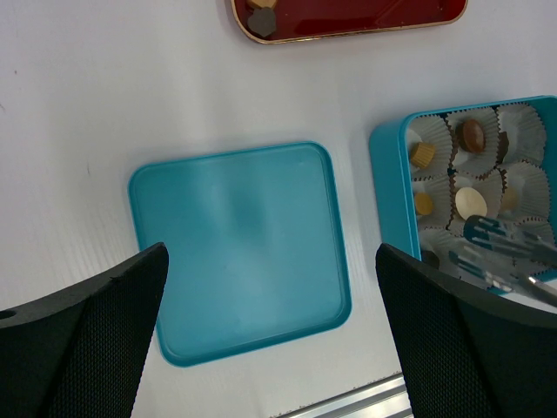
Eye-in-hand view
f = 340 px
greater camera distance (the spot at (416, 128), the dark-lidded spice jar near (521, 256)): not in the image
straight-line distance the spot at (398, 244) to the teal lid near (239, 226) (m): 0.151
